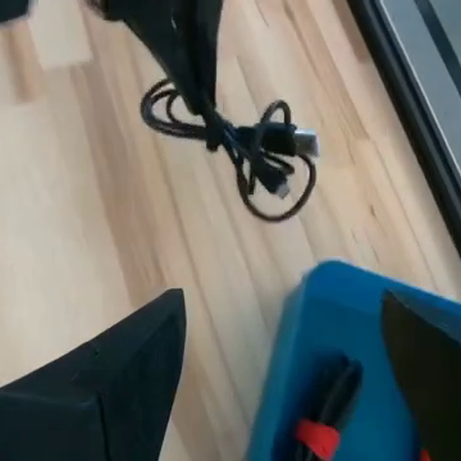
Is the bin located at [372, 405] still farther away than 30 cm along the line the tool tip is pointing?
Nope.
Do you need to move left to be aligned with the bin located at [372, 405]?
Nope.
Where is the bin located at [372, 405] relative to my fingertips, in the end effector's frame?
Right 8.0 cm, then down 17.6 cm, then forward 15.1 cm.
